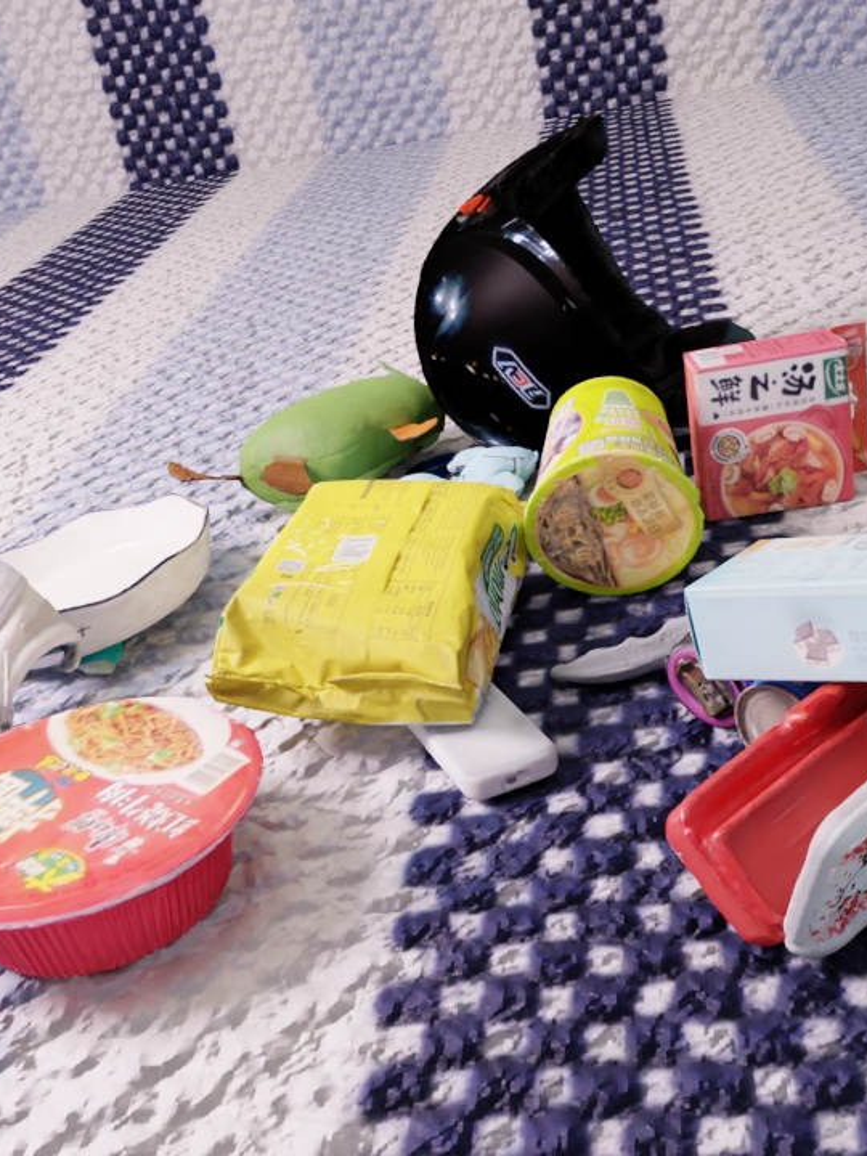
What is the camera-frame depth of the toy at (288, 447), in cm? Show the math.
Edges: (182, 482), (432, 393)
True span parallel to the image plane ≈ 21.4 cm
Span in pixels = √((432 − 182)² + (482 − 393)²) = 265 px
Focal length ≈ 1470 px
Distance from the camera = focal length × true span ÷ span in pixels = 1470 × 21.4 ÷ 265 = 118.7 cm
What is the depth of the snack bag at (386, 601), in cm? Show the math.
Edges: (228, 603), (515, 601)
True span parallel to the image plane ≈ 17.4 cm
Span in pixels = √((515 − 228)² + (603 − 601)²) = 287 px
Distance from the camera = focal length × true span ÷ span in pixels = 1470 × 17.4 ÷ 287 = 89.1 cm
